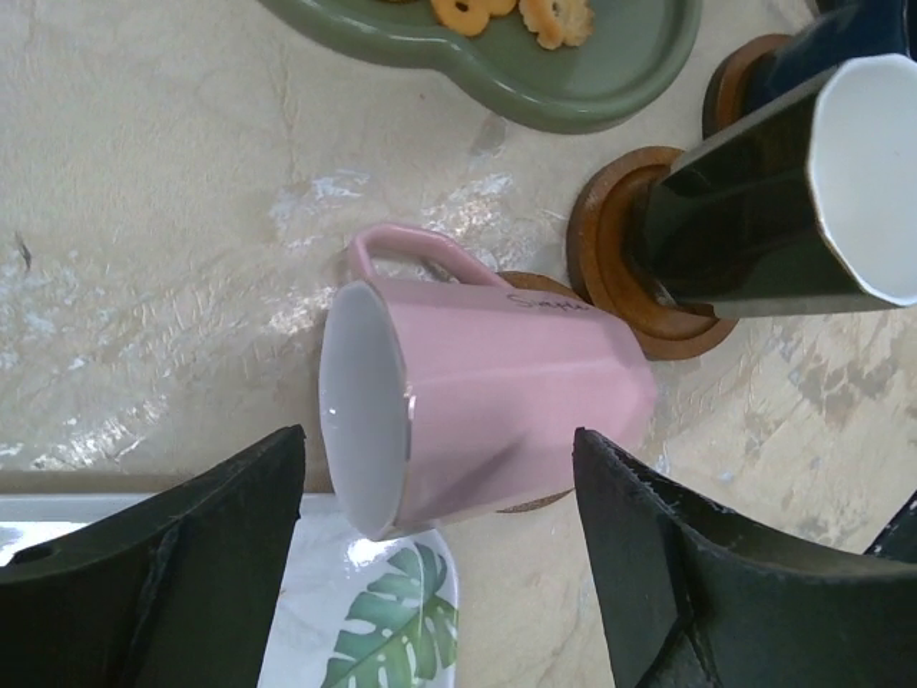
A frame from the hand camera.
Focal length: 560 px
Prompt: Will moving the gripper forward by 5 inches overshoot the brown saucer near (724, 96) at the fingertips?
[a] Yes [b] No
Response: [b] No

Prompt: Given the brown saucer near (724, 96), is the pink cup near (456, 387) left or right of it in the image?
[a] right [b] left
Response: [b] left

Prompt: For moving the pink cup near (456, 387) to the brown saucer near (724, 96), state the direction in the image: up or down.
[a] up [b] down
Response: [a] up

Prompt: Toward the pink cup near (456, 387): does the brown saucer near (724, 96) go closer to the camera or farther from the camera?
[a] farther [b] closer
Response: [b] closer

